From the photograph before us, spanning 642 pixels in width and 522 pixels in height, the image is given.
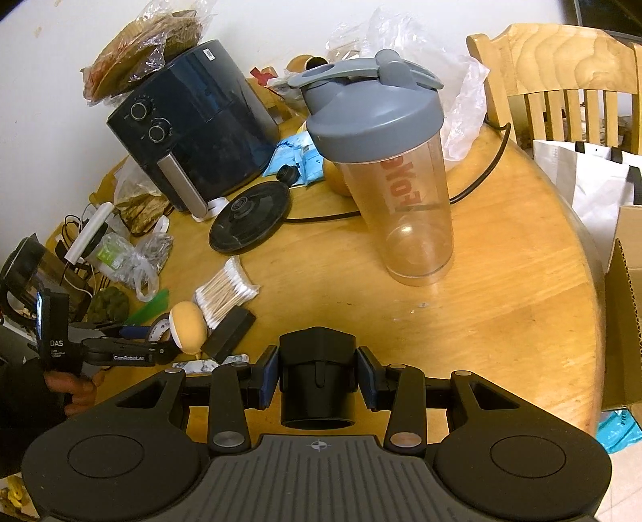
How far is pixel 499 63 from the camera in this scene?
315mm

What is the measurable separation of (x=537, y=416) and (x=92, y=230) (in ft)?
2.364

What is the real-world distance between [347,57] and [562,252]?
543 millimetres

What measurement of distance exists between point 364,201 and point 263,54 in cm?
68.4

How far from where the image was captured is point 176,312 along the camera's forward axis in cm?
32.1

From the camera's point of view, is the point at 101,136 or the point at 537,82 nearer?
the point at 537,82

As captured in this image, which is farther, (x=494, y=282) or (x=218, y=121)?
(x=218, y=121)

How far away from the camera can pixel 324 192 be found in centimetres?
43.2

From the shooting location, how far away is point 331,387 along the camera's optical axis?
11.1 cm

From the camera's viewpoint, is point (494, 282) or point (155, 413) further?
point (494, 282)

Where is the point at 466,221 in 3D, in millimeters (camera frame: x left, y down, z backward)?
(-156, -45, -297)

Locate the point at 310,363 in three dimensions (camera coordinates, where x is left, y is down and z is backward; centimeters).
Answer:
(0.4, 4.0, -11.5)

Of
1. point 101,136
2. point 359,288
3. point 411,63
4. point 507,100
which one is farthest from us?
point 101,136

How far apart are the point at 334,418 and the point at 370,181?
14.2 cm

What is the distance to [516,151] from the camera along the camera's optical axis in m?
0.330

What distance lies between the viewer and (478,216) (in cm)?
29.4

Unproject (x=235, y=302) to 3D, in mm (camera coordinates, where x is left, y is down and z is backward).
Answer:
(101, 48, -345)

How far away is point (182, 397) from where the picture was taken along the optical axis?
7.9 centimetres

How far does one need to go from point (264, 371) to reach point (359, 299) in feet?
0.660

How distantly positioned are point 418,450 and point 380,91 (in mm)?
170

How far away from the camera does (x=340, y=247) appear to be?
351 mm

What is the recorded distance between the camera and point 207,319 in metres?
0.340

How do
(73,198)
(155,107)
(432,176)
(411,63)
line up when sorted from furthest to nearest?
(73,198) → (155,107) → (432,176) → (411,63)
